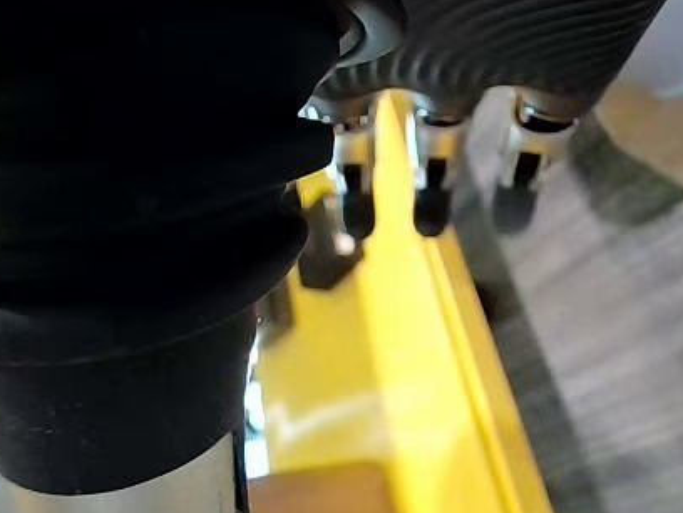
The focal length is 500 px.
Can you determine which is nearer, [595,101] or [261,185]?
[261,185]

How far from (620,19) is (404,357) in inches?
20.09

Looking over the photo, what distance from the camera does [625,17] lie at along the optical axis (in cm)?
8.5

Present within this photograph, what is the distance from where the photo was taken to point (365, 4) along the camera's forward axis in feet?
0.208

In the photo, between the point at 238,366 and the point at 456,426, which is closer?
the point at 238,366

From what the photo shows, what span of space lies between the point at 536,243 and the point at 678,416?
26.1 cm

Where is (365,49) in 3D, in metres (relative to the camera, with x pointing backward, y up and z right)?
(-0.074, 0.029, 0.004)

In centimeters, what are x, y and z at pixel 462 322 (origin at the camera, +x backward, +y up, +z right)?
(-59.2, -7.9, 14.5)

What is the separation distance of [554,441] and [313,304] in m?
0.364

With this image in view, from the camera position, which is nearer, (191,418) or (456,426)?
(191,418)

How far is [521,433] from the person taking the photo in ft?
1.801

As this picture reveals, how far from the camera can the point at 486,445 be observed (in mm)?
492

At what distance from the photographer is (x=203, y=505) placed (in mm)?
75

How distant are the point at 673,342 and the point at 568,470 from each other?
0.662ft

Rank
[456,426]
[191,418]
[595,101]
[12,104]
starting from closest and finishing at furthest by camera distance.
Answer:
[12,104] < [191,418] < [595,101] < [456,426]

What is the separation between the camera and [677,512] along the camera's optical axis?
500mm

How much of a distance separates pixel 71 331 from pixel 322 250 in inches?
25.85

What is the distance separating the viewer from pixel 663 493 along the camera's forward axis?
20.17 inches

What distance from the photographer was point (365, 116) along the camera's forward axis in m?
0.144

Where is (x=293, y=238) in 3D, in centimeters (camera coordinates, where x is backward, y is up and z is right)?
(-7.0, 0.2, -0.6)

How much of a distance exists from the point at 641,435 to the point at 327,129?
0.611 metres

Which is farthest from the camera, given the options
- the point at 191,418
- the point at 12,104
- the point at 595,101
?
the point at 595,101

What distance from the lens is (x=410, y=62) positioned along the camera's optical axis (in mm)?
97
